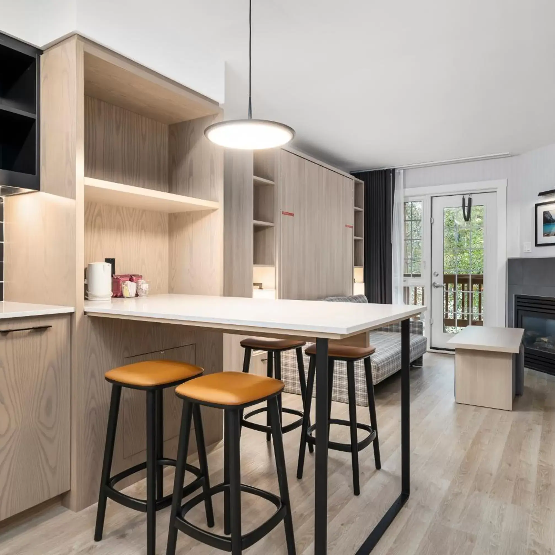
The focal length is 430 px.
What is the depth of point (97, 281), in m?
2.19
